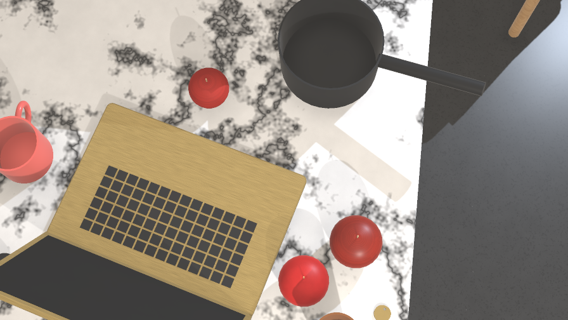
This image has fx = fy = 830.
In camera coordinates, the mug at (23, 148) has a depth of 1.37 m.
Of the point at (547, 164) and the laptop at (156, 229), the one farther from the camera is the point at (547, 164).
The scene depth at the point at (511, 209) is 1.98 m.
The pot at (344, 54) appears at a camera distance of 1.41 m.
Taking depth into account, the mug at (23, 148) and the laptop at (156, 229) are 0.27 m apart.
